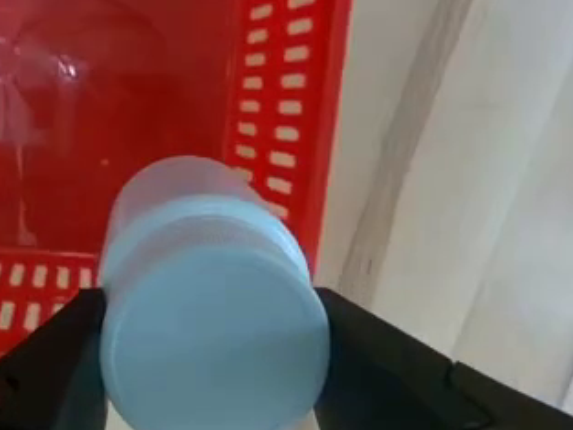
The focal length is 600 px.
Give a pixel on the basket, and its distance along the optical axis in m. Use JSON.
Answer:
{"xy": [94, 96], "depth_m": 0.182}

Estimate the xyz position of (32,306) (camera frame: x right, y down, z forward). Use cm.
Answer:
(-7.3, 2.6, 16.2)

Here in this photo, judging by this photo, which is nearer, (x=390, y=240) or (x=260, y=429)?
(x=260, y=429)

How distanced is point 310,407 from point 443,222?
15.3 cm

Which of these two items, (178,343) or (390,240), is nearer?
(178,343)

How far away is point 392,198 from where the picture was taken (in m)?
0.228

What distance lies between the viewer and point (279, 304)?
90 millimetres

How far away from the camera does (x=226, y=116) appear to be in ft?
0.643

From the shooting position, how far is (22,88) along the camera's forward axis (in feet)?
0.571

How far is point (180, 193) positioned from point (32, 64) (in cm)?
10.0

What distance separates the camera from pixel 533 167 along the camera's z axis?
242 millimetres

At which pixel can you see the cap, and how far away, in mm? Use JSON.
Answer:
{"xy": [129, 350], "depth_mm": 86}

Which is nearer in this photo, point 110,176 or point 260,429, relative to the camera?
point 260,429

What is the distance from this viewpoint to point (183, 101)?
0.627ft

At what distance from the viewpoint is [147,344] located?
8.6 cm

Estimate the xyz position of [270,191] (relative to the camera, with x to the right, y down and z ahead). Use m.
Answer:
(-0.005, -0.007, 0.169)

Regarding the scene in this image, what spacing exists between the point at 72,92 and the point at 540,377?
0.218 metres

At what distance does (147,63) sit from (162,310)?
0.393 ft

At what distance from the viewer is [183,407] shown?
0.090 metres
